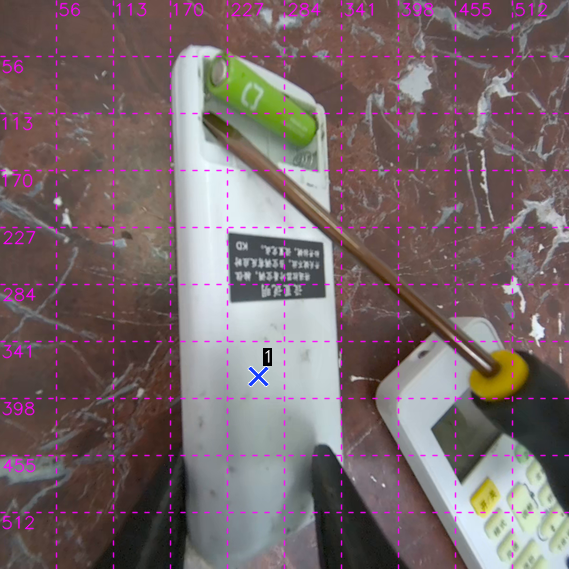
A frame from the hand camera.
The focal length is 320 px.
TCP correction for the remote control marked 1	Right by 0.00 meters, up by 0.03 meters
